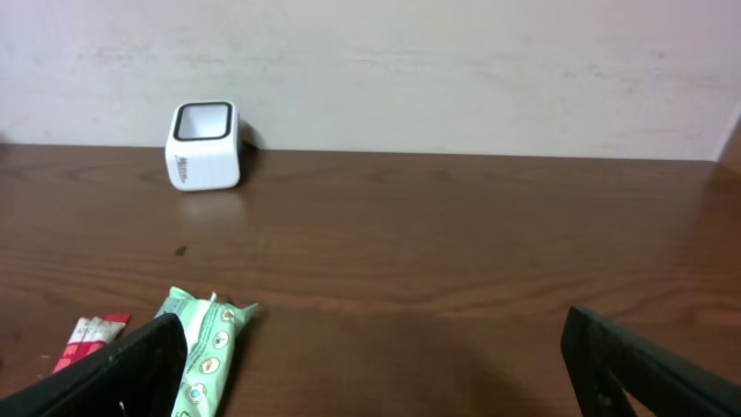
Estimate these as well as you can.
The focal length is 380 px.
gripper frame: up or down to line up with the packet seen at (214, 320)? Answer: down
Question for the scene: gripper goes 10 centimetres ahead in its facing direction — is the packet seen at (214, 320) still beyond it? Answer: yes
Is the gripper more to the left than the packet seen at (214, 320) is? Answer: no
